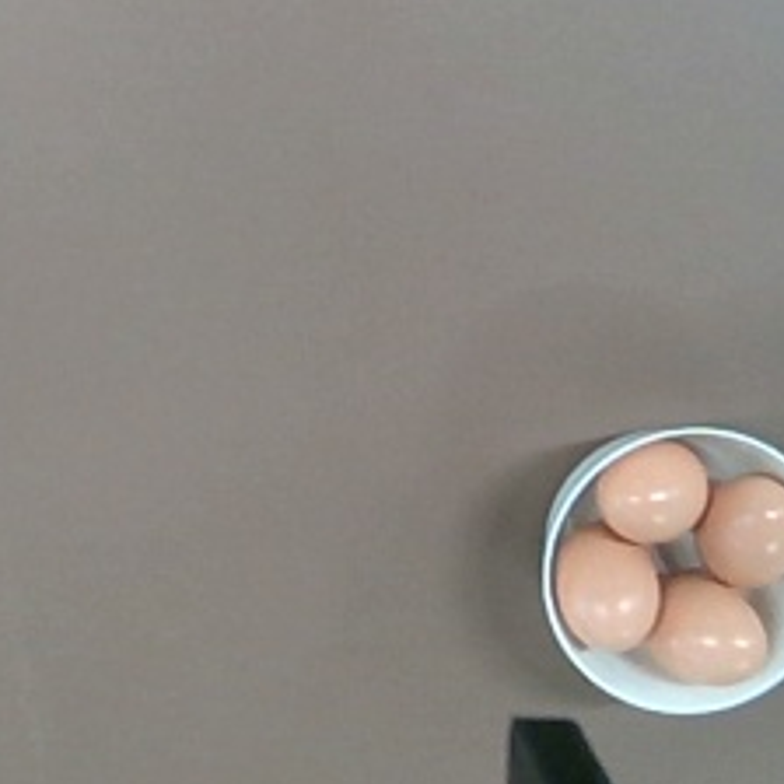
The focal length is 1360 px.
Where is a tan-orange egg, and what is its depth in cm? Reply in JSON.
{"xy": [712, 642], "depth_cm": 52.6}
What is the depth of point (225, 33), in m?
0.559
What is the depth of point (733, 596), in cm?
54.0
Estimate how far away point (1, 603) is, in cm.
58.9
